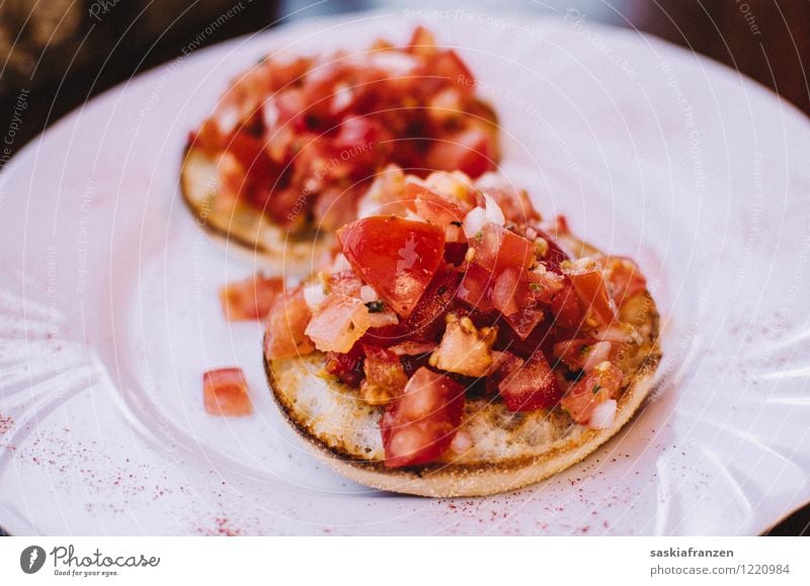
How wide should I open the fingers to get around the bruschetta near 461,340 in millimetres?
93 mm

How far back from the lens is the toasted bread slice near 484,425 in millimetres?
263 mm

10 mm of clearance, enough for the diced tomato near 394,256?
Nope

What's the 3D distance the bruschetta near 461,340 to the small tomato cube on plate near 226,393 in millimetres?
72 mm

